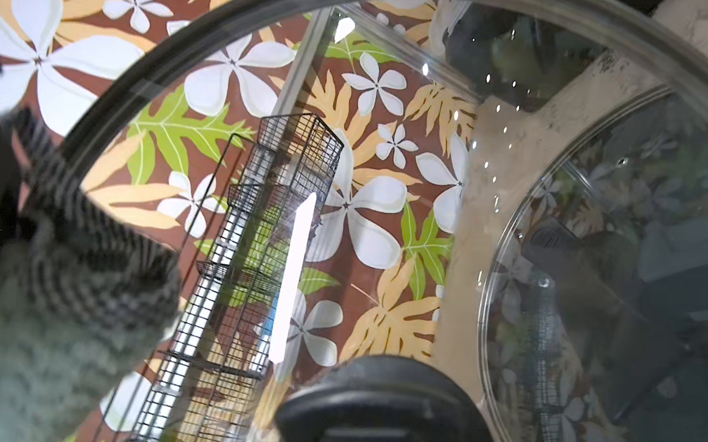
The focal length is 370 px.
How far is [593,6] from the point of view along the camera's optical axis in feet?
0.390

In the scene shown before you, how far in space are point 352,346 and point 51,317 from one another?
58.3cm

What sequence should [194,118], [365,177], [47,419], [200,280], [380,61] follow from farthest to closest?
[380,61] → [365,177] → [194,118] → [200,280] → [47,419]

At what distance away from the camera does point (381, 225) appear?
729 millimetres

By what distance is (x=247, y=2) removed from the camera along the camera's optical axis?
137mm

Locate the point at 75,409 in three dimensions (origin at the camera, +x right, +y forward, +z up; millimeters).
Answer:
(-70, 95, -45)

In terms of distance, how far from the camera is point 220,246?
59.7 cm

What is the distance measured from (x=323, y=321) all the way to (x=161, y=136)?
1.266 ft

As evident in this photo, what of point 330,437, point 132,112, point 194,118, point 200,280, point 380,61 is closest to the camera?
point 330,437

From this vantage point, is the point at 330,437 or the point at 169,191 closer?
the point at 330,437

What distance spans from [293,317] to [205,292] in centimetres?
14.2

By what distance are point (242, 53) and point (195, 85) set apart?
111mm

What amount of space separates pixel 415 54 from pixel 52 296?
88.9 cm

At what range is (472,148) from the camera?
0.806 meters

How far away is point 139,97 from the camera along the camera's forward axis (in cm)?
13.8

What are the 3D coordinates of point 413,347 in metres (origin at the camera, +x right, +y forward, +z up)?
(0.112, 0.671, -0.223)

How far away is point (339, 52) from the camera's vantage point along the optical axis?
32.35 inches

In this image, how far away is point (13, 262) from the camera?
0.304 feet

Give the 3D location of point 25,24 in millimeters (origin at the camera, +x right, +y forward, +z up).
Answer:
(-496, 631, 275)

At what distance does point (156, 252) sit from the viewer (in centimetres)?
11.0

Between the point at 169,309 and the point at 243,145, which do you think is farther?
the point at 243,145

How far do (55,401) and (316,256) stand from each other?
573 mm

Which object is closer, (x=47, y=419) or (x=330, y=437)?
(x=330, y=437)
